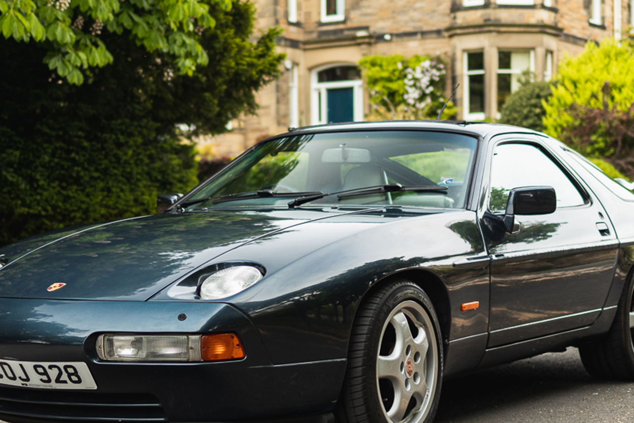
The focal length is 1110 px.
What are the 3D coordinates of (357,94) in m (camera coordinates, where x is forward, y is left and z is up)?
(37.52, -1.36, 3.92)

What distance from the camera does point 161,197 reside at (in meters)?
5.80

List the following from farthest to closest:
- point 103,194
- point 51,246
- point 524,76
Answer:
point 524,76
point 103,194
point 51,246

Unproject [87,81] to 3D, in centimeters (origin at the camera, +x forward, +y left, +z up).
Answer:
(1333, 275, 156)

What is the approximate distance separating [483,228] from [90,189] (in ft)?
29.2

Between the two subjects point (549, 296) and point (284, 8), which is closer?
point (549, 296)

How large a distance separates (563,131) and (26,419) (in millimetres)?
24239

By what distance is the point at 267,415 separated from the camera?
409cm

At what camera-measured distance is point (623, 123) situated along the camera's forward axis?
26419 millimetres

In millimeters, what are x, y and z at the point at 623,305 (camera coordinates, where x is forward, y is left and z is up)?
(6346, -1739, -535)

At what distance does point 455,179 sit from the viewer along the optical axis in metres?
5.36

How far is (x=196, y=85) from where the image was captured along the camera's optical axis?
588 inches

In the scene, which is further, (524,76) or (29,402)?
(524,76)

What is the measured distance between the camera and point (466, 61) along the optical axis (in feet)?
115

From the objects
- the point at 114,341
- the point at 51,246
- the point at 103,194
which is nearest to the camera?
the point at 114,341

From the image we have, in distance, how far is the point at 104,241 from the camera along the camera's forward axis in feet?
15.7

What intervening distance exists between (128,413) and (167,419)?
0.15 m

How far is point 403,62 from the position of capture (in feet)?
117

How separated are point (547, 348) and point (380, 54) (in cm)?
3144

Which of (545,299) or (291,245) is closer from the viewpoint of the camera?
(291,245)

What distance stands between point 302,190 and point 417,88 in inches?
1201

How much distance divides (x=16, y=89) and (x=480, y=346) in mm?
9052

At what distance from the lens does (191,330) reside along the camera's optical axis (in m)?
3.91
